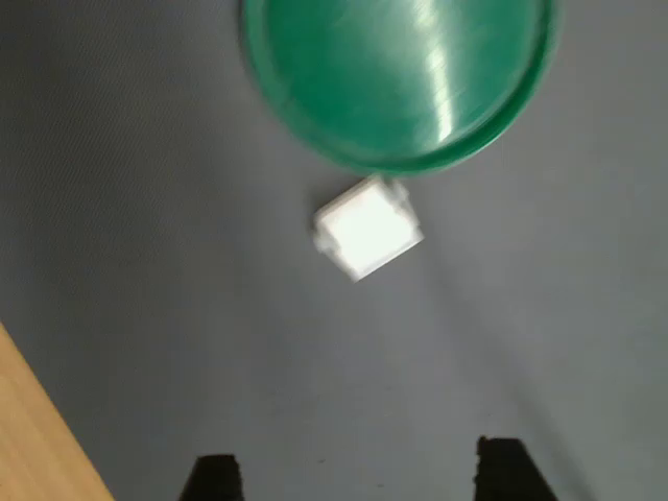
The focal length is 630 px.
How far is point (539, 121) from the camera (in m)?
0.202
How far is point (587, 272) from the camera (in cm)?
22.5
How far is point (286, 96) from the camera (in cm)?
18.7
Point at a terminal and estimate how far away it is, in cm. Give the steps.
Position in the image: (368, 228)
Edges: (326, 254), (408, 199)
Size in pixels = √((408 − 326)² + (254 − 199)²) = 99 px
Physical size ≈ 3.3 cm
Distance = focal length × physical size / size in pixels = 630 × 3.3 / 99 = 21.0 cm
